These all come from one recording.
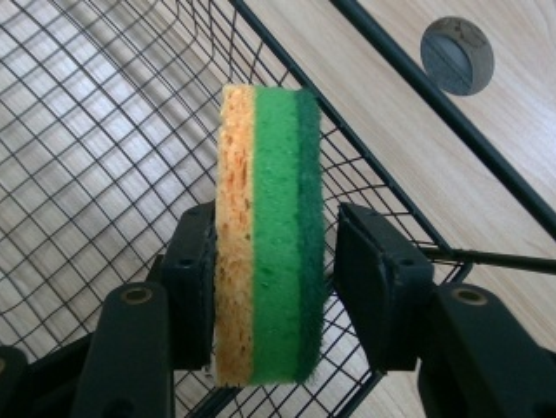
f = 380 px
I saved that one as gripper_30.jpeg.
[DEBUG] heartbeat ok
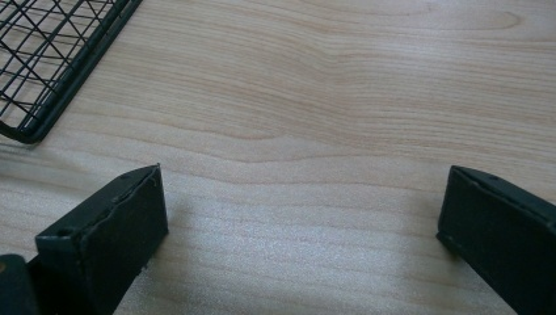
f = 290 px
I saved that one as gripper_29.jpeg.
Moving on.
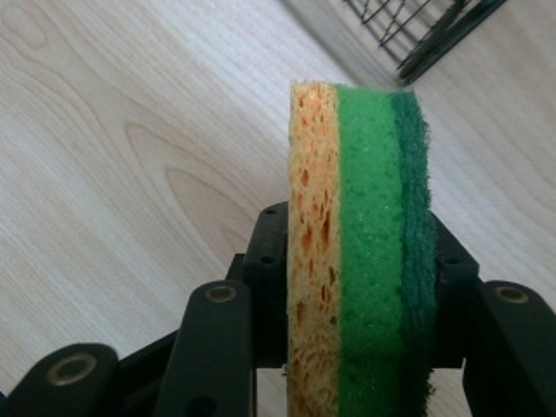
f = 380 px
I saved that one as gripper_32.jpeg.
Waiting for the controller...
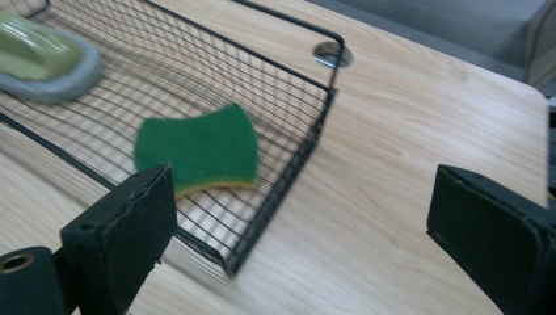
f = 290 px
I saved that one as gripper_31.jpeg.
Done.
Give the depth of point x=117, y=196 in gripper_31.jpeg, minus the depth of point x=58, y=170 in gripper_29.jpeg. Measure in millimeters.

-36 mm

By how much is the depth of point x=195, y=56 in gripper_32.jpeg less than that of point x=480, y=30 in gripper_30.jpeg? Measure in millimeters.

59 mm

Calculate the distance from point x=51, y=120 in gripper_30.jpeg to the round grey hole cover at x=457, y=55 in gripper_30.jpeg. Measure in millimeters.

240 mm

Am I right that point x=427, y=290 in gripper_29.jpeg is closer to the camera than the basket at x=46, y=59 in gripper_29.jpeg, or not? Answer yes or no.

yes

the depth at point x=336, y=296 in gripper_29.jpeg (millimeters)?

86 mm

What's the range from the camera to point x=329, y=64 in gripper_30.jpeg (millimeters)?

211 mm

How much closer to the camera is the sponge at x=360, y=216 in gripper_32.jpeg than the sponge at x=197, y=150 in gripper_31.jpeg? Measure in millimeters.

165 mm

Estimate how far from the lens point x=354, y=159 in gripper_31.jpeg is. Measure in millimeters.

271 mm

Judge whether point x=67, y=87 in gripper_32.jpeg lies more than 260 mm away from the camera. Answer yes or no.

no

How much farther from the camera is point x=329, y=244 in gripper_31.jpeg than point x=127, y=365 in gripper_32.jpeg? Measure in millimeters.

163 mm

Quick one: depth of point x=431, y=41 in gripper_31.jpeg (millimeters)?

1368 mm

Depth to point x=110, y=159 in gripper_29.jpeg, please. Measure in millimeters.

107 mm

